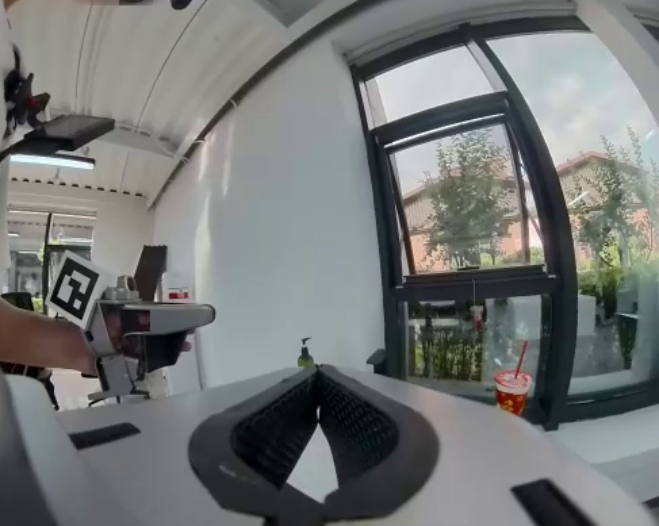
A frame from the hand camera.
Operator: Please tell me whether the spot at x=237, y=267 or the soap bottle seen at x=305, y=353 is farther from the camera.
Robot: spot at x=237, y=267
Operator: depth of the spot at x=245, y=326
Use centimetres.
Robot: 114.9
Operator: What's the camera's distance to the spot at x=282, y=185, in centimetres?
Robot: 102.3
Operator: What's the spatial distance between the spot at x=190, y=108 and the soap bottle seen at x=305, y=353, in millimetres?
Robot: 2281
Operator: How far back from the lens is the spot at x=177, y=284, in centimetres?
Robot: 155.4
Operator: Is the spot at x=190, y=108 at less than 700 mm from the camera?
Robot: no
